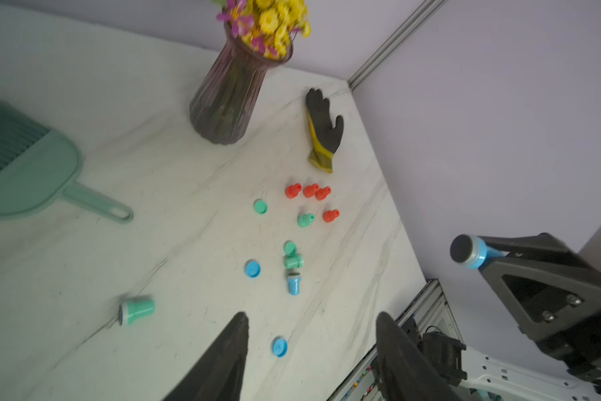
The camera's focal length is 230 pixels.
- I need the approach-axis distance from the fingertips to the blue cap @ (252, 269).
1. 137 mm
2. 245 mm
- 2
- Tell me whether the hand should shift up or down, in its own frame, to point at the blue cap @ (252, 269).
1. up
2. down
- 2
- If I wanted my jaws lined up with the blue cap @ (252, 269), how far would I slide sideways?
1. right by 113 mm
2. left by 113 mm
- 2
